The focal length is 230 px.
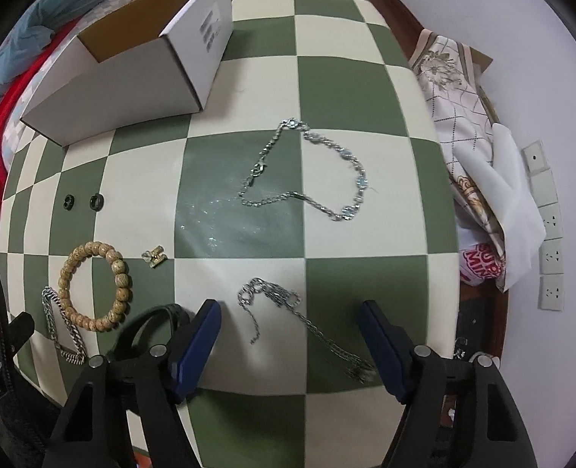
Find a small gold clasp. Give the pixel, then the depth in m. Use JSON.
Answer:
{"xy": [155, 256], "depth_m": 0.125}

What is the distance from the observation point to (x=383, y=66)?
0.15 meters

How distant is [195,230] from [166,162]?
0.05 m

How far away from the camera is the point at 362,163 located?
13.4 cm

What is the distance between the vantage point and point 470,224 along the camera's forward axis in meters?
0.41

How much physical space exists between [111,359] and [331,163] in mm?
173

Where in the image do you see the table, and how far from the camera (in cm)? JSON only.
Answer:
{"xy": [360, 84], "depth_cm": 14.5}

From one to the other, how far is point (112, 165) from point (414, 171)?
21.8 centimetres

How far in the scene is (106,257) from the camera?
0.12 meters

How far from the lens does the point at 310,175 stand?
0.13 m

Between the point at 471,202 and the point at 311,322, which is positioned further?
the point at 471,202

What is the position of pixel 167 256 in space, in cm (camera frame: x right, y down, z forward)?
(-7.2, 1.3, 12.6)

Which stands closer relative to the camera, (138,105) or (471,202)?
(138,105)

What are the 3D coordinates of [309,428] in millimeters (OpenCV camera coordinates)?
(14, 121, 108)

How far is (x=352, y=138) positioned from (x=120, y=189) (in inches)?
6.41

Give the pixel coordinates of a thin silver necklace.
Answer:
(288, 307)

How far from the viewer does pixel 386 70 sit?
0.489 feet

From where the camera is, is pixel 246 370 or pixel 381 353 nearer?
pixel 381 353

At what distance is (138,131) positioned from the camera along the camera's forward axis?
5.56 inches

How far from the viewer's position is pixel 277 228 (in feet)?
0.42
